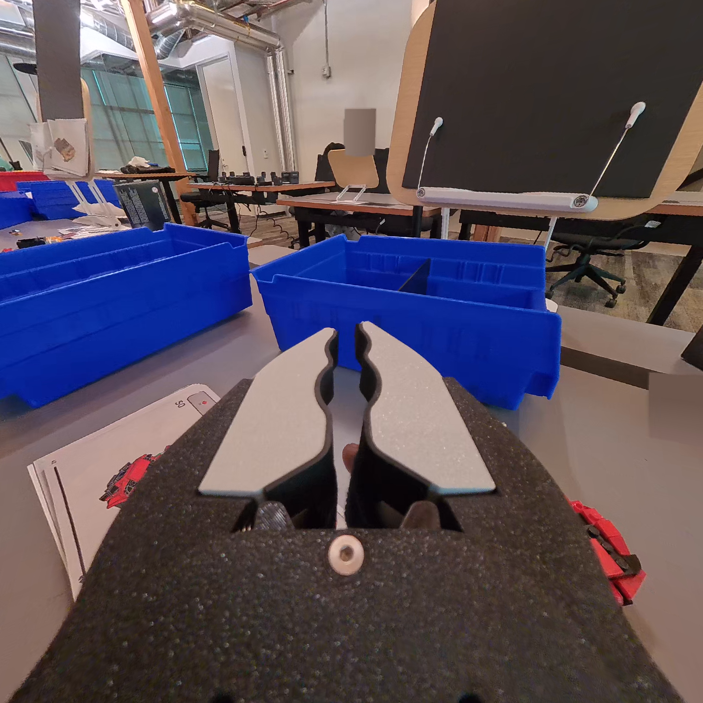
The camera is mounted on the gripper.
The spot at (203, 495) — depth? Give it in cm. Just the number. 6.3
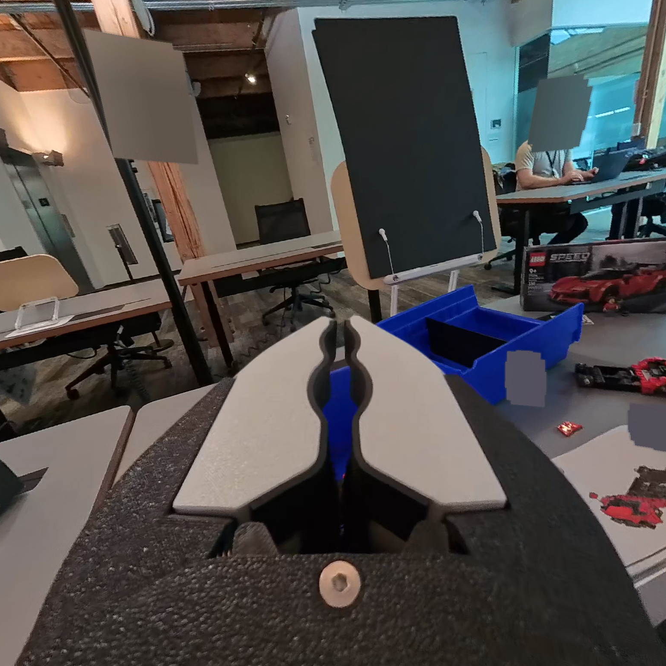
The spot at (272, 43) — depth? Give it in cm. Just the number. 516.5
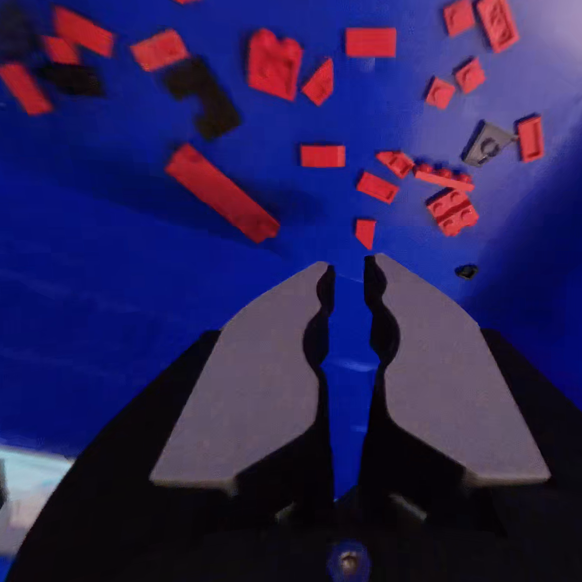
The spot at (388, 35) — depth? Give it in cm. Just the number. 12.5
